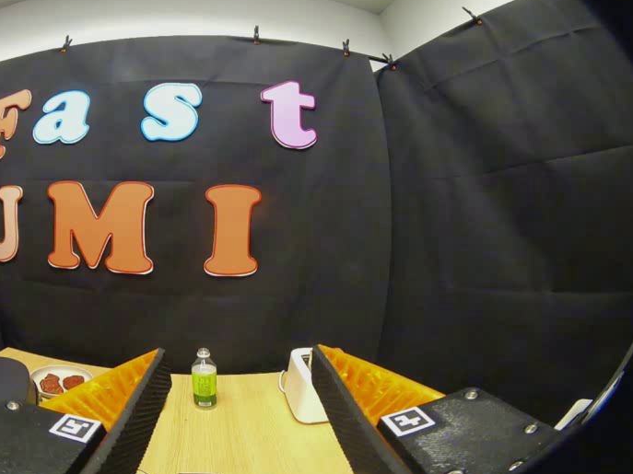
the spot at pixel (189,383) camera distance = 72 cm
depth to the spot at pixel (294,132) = 92 cm
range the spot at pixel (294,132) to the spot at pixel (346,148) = 20 cm
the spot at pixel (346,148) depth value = 99 cm
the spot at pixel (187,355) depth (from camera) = 82 cm
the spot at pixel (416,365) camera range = 87 cm
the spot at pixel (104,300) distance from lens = 72 cm
